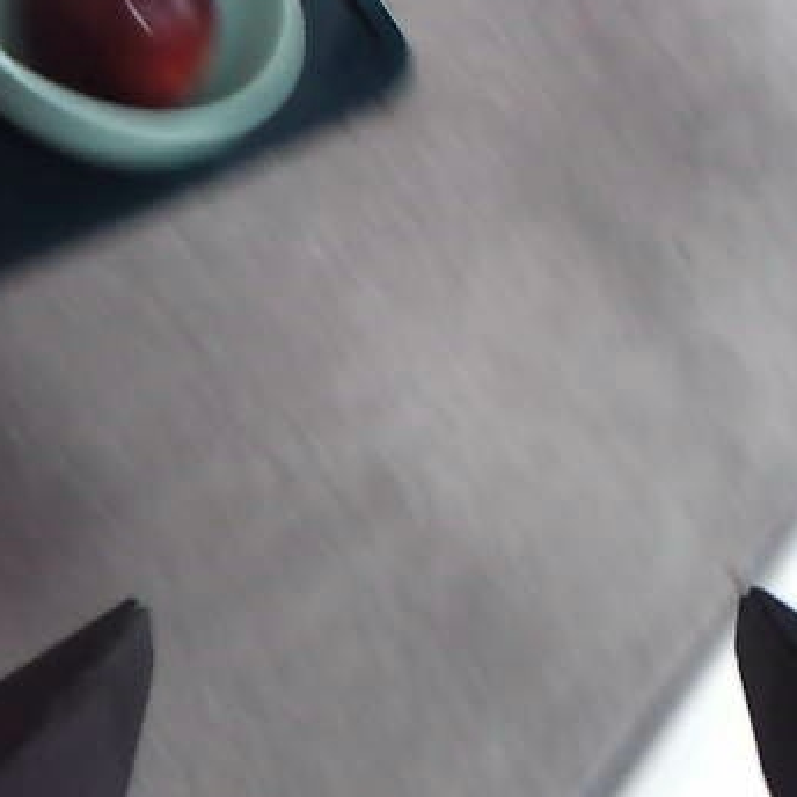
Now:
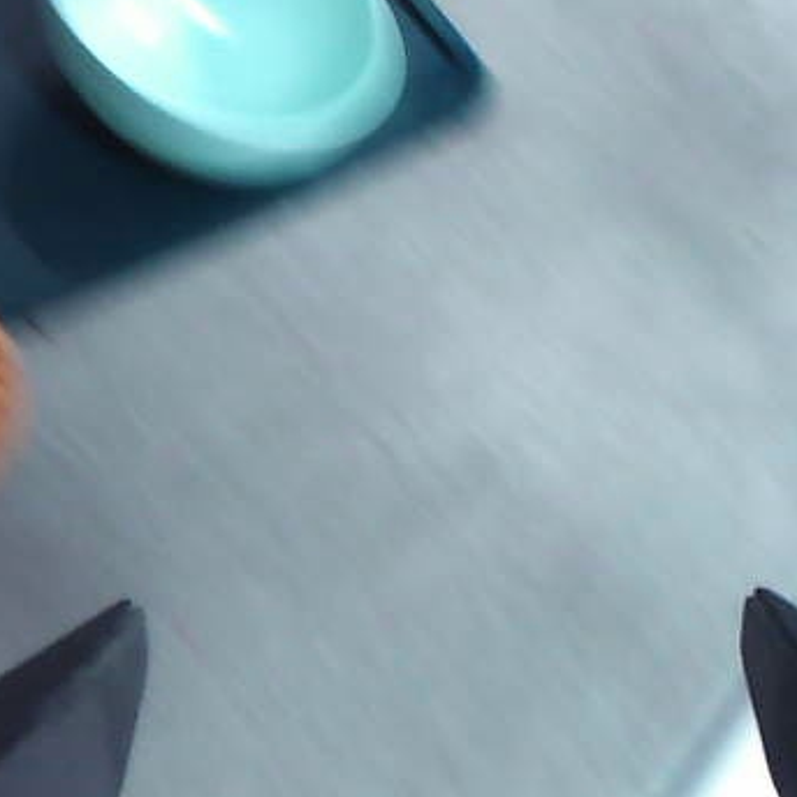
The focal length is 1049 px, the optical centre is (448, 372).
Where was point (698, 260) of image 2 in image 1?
[624, 265]
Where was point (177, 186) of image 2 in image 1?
[61, 170]
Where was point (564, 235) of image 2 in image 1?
[487, 235]
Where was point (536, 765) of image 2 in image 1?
out of view
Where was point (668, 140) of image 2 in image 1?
[601, 132]
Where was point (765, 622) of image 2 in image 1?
on the gripper
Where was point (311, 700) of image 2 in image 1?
[185, 755]
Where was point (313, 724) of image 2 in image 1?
[186, 781]
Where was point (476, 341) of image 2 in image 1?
[386, 352]
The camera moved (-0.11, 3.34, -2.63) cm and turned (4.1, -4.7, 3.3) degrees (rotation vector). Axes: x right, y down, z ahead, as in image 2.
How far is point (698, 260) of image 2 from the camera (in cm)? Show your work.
Same point in image 1: (624, 265)
Lens distortion: small
With the camera's turn undone = (624, 265) rotated by (-4.1, 4.7, -3.3) degrees = (708, 327)
Parallax in y = 327 - 260 = 67 px
Pixels from centre = 327 - 372 = -45 px
Depth = (focal length × move down - pixels from centre × move ahead) / parallax = (1049 × 3.34 - (-45) × (-2.63)) / 67 = (3503.66 - 118.35) / 67 = 3385.31 / 67 = 50.5 cm
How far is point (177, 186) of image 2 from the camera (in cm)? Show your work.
Same point in image 1: (61, 170)
Lens distortion: small
With the camera's turn undone = (61, 170) rotated by (-4.1, 4.7, -3.3) degrees = (151, 270)
Parallax in y = 270 - 186 = 84 px
Pixels from centre = 270 - 372 = -102 px
Depth = (focal length × move down - pixels from centre × move ahead) / parallax = (1049 × 3.34 - (-102) × (-2.63)) / 84 = (3503.66 - 268.26) / 84 = 3235.4 / 84 = 38.5 cm
